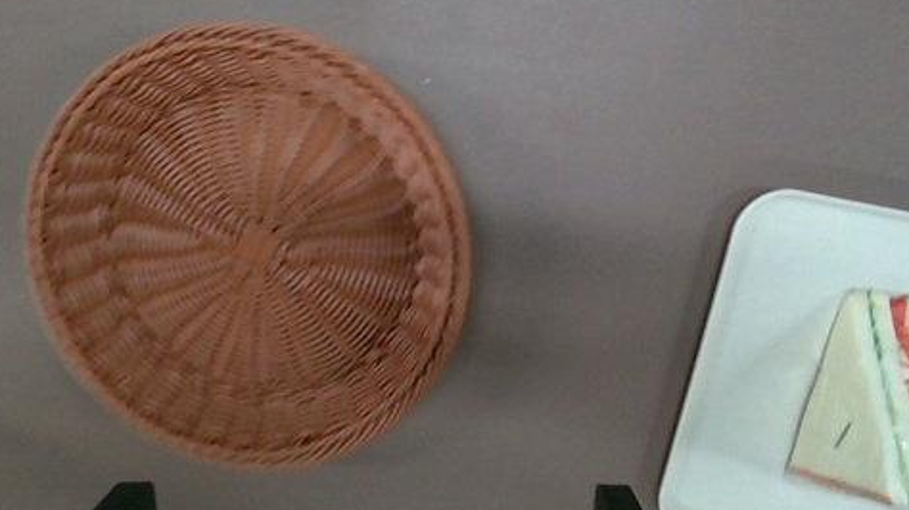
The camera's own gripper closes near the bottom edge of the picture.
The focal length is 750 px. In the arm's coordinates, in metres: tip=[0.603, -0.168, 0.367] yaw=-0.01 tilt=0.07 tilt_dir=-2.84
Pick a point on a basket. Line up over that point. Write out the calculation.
Basket: at (250, 236)
Where the gripper would land: (448, 247)
Error right in the picture: about -0.142 m
Error up in the picture: about 0.000 m
Picture right, in the arm's axes = (cos(yaw), sin(yaw)) = (cos(-0.01), sin(-0.01)) = (1.000, -0.010)
Picture up, in the arm's axes = (-sin(yaw), cos(yaw)) = (0.010, 1.000)
Move = error right * picture right + error up * picture up = -0.142 * (1.000, -0.010) + 0.000 * (0.010, 1.000) = (-0.142, 0.001) m
Target = tip + move = (0.603, -0.168) + (-0.142, 0.001) = (0.461, -0.167) m
Length of the move = sqrt((-0.142)^2 + 0.001^2) = 0.142 m
Already lined up (within 0.02 m)? 0.142 >= 0.02, so no
